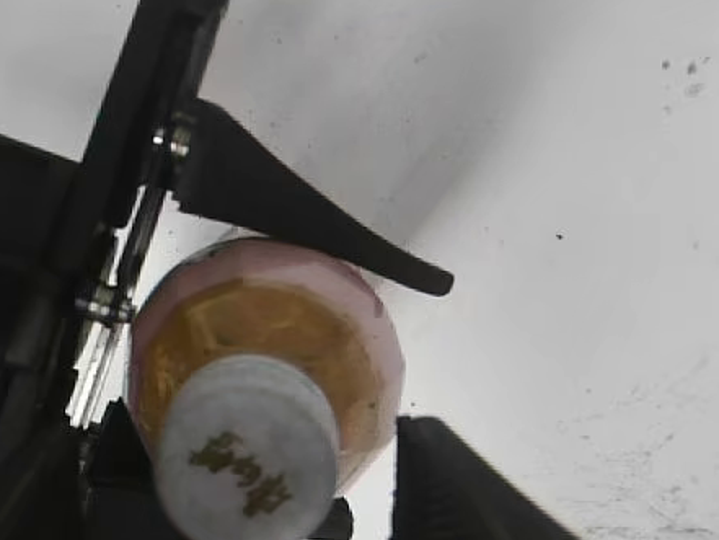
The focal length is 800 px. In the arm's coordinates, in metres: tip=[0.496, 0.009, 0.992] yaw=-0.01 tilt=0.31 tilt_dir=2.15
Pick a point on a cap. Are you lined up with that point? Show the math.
Cap: pixel (247, 457)
Going straight down, the gripper lands at: (239, 482)
Error right in the picture: about 0.001 m
Error up in the picture: about 0.004 m
Picture right, in the arm's axes = (cos(yaw), sin(yaw)) = (cos(-0.01), sin(-0.01)) = (1.000, -0.010)
Picture up, in the arm's axes = (-sin(yaw), cos(yaw)) = (0.010, 1.000)
Move = error right * picture right + error up * picture up = 0.001 * (1.000, -0.010) + 0.004 * (0.010, 1.000) = (0.001, 0.004) m
Goal = tip + move = (0.496, 0.009) + (0.001, 0.004) = (0.497, 0.013) m
Distance to move = sqrt(0.001^2 + 0.004^2) = 0.004 m
Lined up (within 0.02 m)? 0.004 < 0.02, so yes
